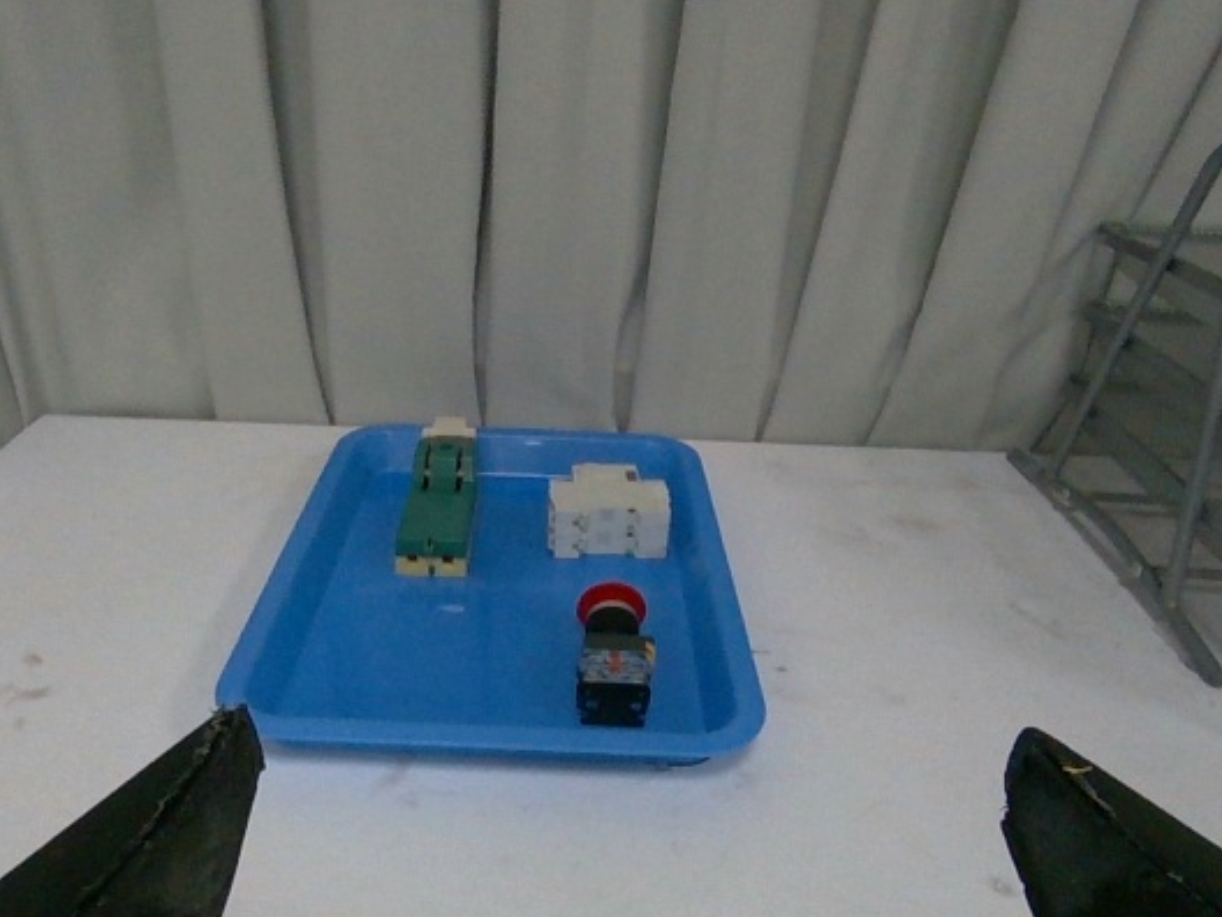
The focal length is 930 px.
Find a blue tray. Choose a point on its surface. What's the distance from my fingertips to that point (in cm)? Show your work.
Where the fingertips would meet: pixel (614, 720), depth ≈ 10.2 cm
Blue tray: pixel (396, 654), depth ≈ 51.6 cm
Ahead = object depth - fingertip depth = 51.6 - 10.2 = 41.4 cm
Right of the fingertips ≈ -8.5 cm
Down from the fingertips ≈ 5.0 cm
Distance = √(ahead² + right² + down²) = √(41.4² + (-8.5)² + 5.0²) = 42.6 cm
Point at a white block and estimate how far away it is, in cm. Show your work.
Location: (609, 517)
Edge pixels: (549, 511), (670, 511)
Span in the image = 670 - 549 = 121 px
Real span ≈ 7.7 cm
Distance = focal length · real span / span in the image = 930 · 7.7 / 121 = 59.2 cm
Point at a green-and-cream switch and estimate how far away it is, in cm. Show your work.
Location: (440, 501)
Edge pixels: (409, 495), (476, 502)
Span in the image = √((476 - 409)² + (502 - 495)²) = 67 px
Real span ≈ 4.4 cm
Distance = focal length · real span / span in the image = 930 · 4.4 / 67 = 61.1 cm
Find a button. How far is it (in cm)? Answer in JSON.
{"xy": [609, 658], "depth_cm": 46.8}
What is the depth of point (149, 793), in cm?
8.2
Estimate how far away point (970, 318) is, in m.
0.673
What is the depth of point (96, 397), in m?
0.730
